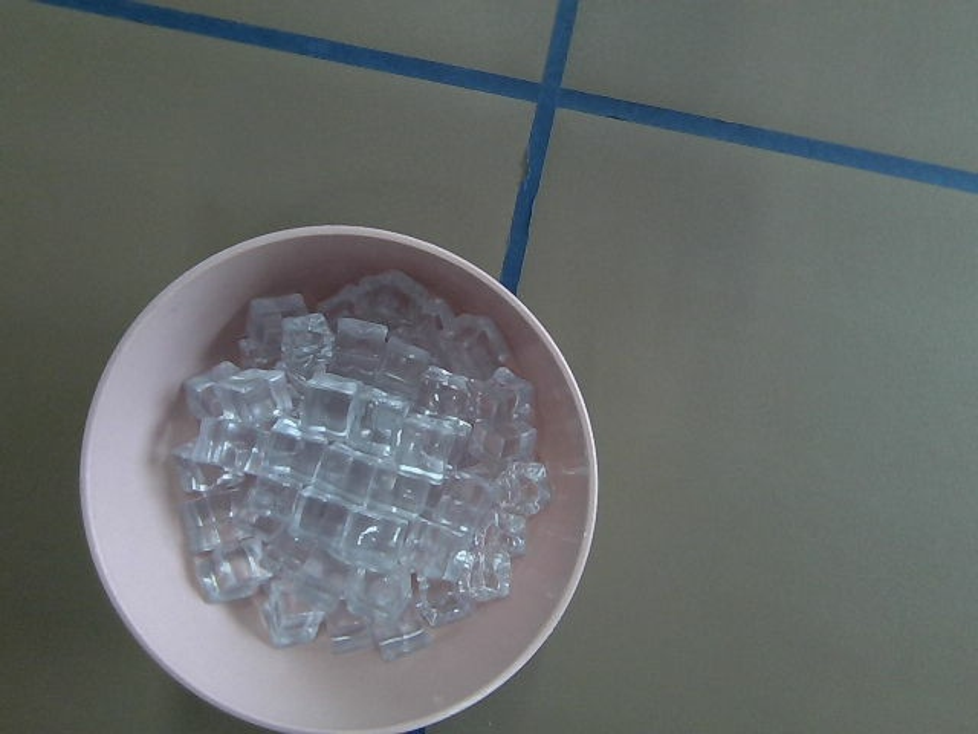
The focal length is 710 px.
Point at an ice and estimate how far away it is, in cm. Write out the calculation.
Position in the image: (229, 574)
Edges: (199, 582), (259, 564)
Span in pixels = √((259 − 199)² + (582 − 564)²) = 63 px
Real span ≈ 2.7 cm
Distance = focal length × real span / span in pixels = 710 × 2.7 / 63 = 30.4 cm
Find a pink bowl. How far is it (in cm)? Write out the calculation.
Position in the image: (297, 688)
Edges: (81, 479), (596, 479)
Span in pixels = 596 − 81 = 515 px
Real span ≈ 20.2 cm
Distance = focal length × real span / span in pixels = 710 × 20.2 / 515 = 27.8 cm
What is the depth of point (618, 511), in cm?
37.1
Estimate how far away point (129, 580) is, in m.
0.29
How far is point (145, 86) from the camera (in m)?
0.36
